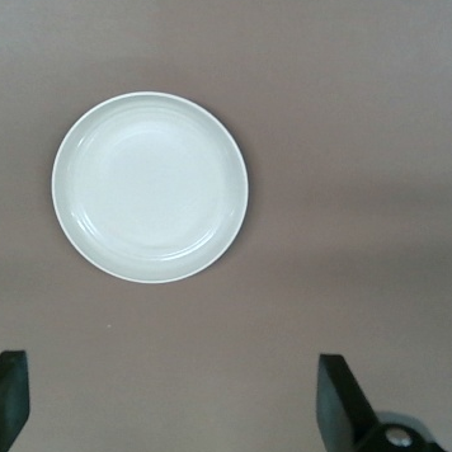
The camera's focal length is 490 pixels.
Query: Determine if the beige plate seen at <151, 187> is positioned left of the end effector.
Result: Yes
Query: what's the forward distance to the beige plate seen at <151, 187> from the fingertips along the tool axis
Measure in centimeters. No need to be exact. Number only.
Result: 36
